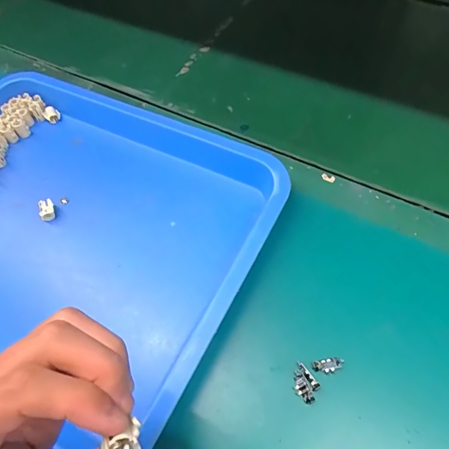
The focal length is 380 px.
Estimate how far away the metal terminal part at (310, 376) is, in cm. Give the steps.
Edges: (298, 362), (317, 390)
Physical span ≈ 2.9 cm
Span in the image = sqrt((317 - 298)^2 + (390 - 362)^2) = 34 px
Distance from the camera = focal length * physical span / span in the image = 380 * 2.9 / 34 = 32.4 cm
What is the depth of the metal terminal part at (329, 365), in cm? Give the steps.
Edges: (312, 367), (344, 362)
Physical span ≈ 2.8 cm
Span in the image = sqrt((344 - 312)^2 + (367 - 362)^2) = 32 px
Distance from the camera = focal length * physical span / span in the image = 380 * 2.8 / 32 = 33.2 cm
